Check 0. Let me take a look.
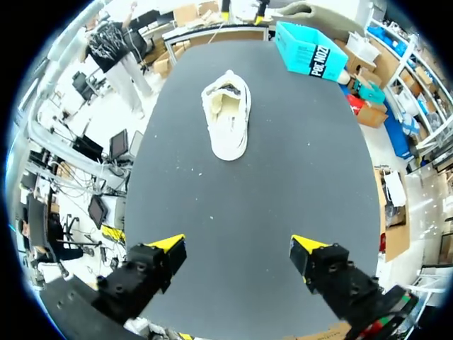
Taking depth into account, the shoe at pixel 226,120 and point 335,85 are 480 mm apart.
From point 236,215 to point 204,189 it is 87 mm.
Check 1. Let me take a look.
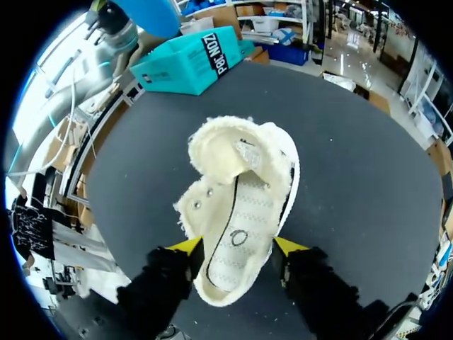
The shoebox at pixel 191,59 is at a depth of 249 mm.
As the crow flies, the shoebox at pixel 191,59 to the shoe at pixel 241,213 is 347 mm.
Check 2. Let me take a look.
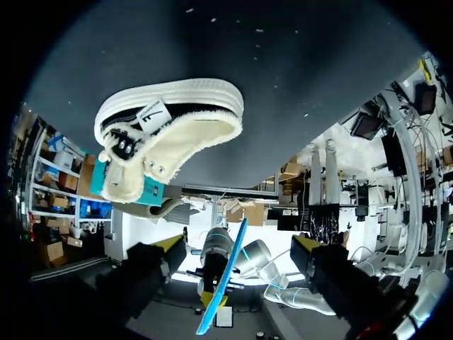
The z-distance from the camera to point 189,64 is 114 mm.
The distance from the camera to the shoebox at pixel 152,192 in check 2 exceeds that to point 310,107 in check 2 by 436 mm.
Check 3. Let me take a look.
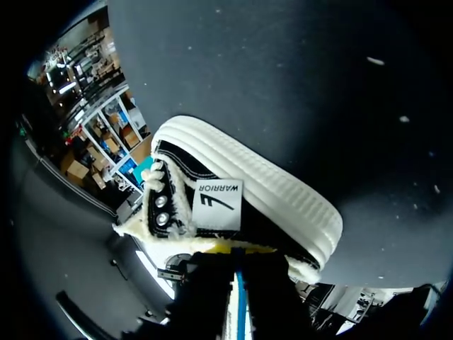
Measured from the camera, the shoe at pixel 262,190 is 98 mm away.
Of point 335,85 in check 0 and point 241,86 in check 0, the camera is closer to point 241,86 in check 0.
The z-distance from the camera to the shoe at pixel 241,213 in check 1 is 206 mm.
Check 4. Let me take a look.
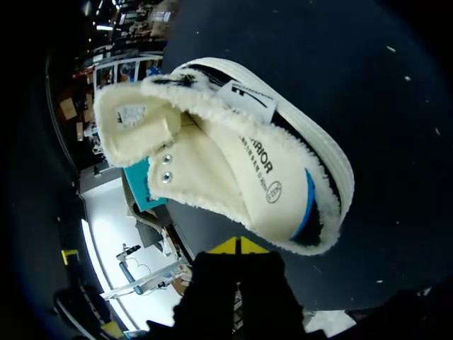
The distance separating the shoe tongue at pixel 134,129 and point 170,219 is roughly 2058 mm.
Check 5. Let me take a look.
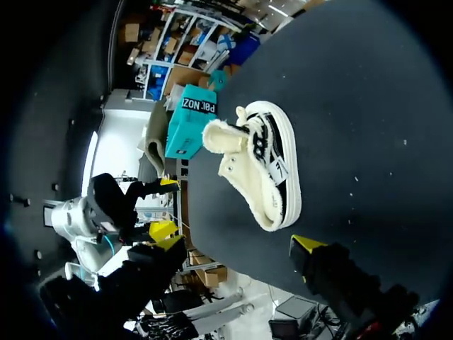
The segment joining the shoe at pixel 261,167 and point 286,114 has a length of 146 mm.
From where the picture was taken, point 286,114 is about 267 mm away.
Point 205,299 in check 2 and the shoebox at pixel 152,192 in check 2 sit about 538 mm from each other.
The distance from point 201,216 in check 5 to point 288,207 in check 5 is 473 mm.
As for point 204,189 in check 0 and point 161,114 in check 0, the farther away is point 161,114 in check 0.
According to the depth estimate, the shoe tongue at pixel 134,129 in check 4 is 115 mm from the camera.
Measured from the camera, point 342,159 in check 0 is 309 mm away.
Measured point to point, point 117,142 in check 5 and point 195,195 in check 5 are 3380 mm apart.
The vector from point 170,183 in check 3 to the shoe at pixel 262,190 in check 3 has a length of 79 mm.
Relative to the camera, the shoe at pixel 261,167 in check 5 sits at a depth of 203 mm.
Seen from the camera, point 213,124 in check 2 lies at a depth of 198 mm.
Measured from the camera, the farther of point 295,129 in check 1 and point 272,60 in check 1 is point 272,60 in check 1.
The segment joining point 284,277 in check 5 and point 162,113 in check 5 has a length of 2229 mm.
